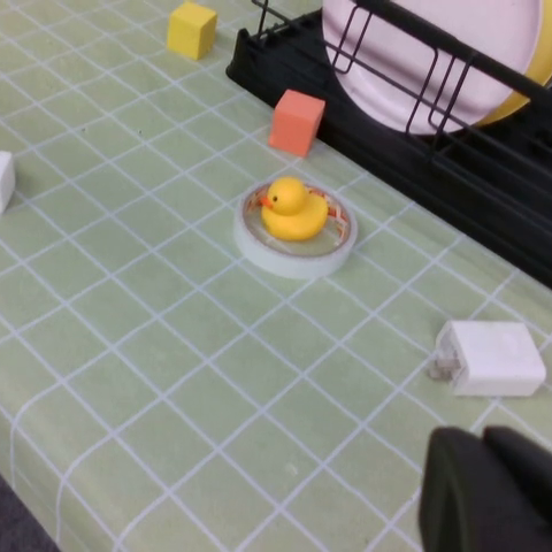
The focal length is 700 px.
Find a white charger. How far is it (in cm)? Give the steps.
Pixel: (491, 358)
Edge pixels: (431, 358), (541, 358)
Size in pixels = 541 - 431 = 110 px
Real size ~ 6.8 cm
Distance = focal length * real size / size in pixels = 700 * 6.8 / 110 = 43.3 cm
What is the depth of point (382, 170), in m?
0.571
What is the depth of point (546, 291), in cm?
51.9
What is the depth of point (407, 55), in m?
0.579
